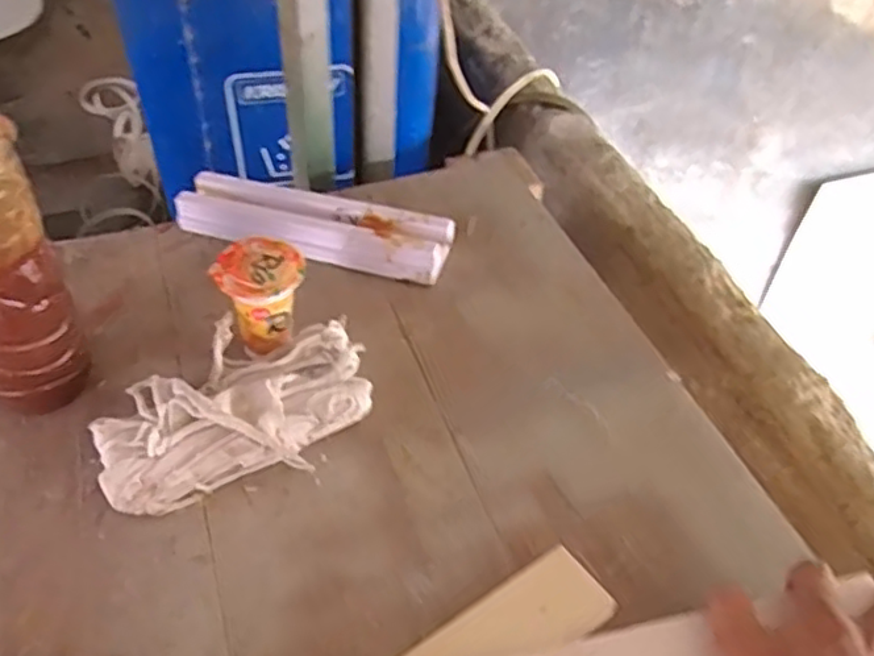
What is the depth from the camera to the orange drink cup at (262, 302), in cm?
65.4
